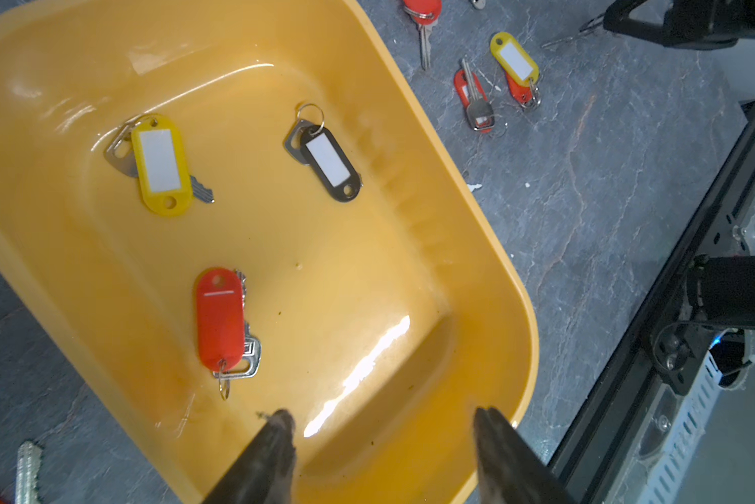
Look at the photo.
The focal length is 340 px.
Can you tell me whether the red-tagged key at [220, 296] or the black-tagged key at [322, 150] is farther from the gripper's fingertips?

the black-tagged key

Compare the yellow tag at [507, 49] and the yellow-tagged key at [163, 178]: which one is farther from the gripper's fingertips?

the yellow tag

